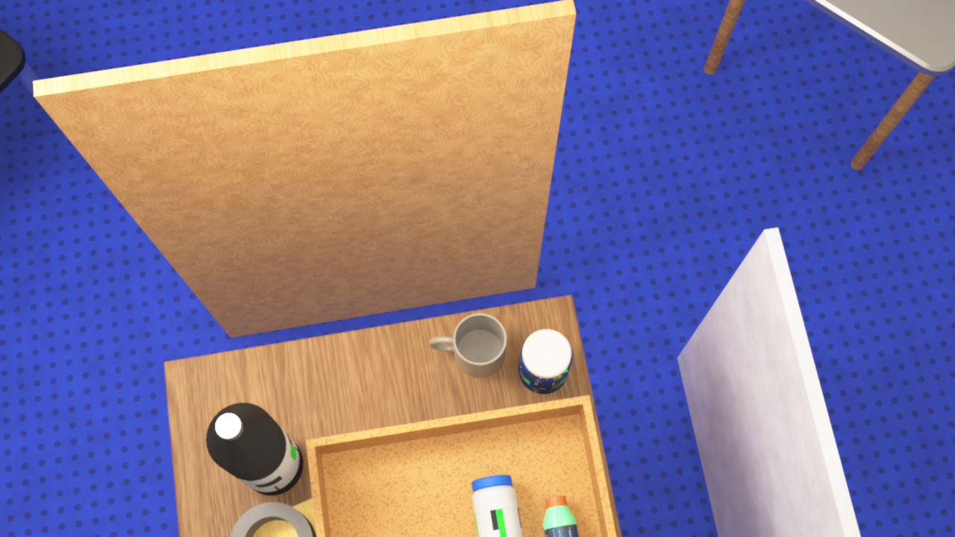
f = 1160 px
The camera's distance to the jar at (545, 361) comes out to 1.60 metres.
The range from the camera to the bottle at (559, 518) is 1.60 metres.
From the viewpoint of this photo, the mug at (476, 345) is 1.72 metres away.
